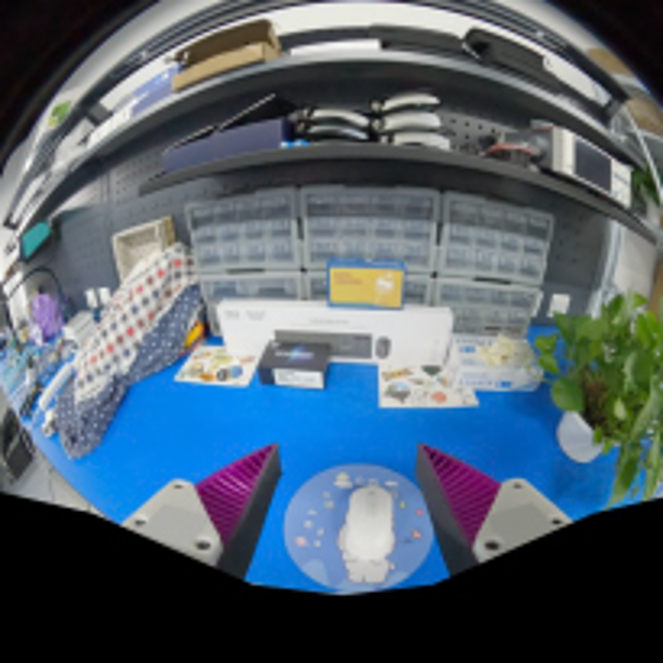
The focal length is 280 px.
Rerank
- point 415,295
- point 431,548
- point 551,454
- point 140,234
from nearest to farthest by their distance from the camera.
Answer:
1. point 431,548
2. point 551,454
3. point 415,295
4. point 140,234

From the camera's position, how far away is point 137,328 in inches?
22.98

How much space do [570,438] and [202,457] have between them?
683 millimetres

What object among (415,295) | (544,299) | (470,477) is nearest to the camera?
(470,477)

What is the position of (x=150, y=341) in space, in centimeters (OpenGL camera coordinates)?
(-45.9, -2.1, -60.8)

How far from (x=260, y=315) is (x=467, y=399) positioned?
19.03 inches

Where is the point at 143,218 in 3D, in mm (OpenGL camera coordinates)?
(-650, 392, -753)

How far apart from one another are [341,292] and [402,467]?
34.7 cm

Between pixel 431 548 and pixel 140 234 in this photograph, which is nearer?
pixel 431 548

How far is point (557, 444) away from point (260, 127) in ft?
2.693

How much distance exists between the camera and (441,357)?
24.05 inches

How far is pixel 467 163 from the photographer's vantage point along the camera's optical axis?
327 millimetres

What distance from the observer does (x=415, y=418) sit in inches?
19.75

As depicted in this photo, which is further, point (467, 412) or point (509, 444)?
point (467, 412)

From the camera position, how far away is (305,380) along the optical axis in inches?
22.56

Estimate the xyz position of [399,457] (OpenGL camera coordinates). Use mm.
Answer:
(112, -211, -431)

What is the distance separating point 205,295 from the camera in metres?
0.690

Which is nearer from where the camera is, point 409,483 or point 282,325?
point 409,483

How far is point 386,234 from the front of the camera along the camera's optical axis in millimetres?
550

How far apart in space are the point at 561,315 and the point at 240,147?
66.5 centimetres

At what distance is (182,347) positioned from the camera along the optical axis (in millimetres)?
679

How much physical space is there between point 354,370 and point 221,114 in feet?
2.552

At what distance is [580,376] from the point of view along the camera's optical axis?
340 millimetres
